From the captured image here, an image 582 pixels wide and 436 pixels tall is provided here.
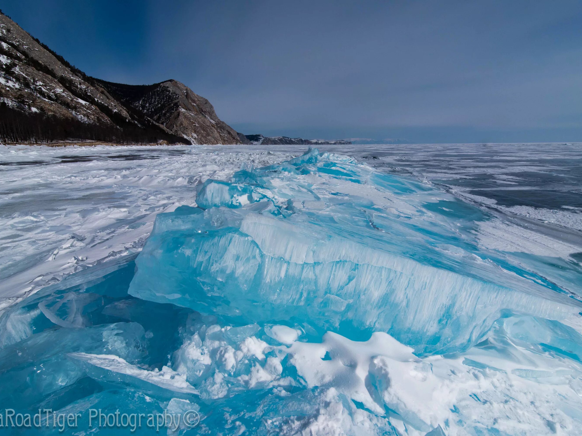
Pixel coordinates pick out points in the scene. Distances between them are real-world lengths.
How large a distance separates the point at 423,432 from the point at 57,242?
15.3 feet

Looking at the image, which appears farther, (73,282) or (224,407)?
(73,282)

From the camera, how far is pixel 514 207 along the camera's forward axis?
18.3 feet

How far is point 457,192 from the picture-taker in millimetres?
7257

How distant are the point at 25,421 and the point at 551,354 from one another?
3268 millimetres

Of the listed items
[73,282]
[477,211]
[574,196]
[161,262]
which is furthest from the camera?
[574,196]

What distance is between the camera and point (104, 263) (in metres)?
2.89

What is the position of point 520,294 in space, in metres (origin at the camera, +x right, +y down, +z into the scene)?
(1.72, 0.57, 1.92)

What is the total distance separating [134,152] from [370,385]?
111 feet

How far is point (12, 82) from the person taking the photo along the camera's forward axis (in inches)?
1754

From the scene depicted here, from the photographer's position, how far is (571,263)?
3.22 m

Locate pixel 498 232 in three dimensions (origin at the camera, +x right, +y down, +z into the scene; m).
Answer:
(3.34, 0.24, 4.15)

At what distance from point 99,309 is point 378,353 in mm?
2169

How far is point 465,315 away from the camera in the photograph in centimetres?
193

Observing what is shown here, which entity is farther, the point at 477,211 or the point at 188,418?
the point at 477,211

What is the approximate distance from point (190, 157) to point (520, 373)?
21.7 m

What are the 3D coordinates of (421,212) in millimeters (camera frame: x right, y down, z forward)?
(2600, -102, 5125)

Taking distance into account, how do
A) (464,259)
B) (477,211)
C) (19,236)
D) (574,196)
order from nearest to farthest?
(464,259) < (19,236) < (477,211) < (574,196)

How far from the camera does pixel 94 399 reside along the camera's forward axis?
1.35 metres

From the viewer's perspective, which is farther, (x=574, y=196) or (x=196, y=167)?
(x=196, y=167)

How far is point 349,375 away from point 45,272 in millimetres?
3302

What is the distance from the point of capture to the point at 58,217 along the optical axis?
4656 mm

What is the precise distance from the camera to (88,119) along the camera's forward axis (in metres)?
54.5
